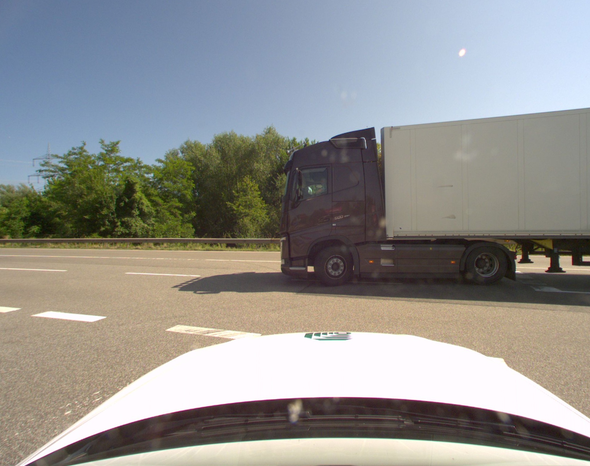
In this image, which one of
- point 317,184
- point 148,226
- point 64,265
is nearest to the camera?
point 317,184

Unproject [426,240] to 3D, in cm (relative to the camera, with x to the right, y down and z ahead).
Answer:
(439, 25, 905)

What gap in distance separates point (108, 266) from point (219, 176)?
23653mm

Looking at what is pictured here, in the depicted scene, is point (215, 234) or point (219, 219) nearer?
point (219, 219)

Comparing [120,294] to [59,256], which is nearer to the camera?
[120,294]

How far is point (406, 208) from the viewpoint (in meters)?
7.07

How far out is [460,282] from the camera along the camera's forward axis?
6865 mm

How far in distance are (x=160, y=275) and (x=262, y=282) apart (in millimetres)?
3870

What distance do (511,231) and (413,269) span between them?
246 centimetres

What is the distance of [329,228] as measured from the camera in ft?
23.5

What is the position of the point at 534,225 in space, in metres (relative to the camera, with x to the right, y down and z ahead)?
(5.77, -0.18, 6.27)

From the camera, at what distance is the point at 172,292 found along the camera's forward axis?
23.5ft

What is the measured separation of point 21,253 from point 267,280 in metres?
21.3

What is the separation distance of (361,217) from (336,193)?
88 cm

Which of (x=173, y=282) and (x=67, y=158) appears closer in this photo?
(x=173, y=282)

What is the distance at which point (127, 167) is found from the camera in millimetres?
38037

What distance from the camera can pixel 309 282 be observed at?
24.6 feet

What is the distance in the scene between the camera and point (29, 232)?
111ft

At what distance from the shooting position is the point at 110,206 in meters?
26.2

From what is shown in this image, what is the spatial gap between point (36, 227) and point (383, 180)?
4089cm

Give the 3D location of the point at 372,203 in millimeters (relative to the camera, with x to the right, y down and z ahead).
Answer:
(1998, -745, 7028)

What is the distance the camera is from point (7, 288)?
28.2 ft

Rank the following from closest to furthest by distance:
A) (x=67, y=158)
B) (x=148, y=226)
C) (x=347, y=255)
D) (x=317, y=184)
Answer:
(x=347, y=255), (x=317, y=184), (x=148, y=226), (x=67, y=158)
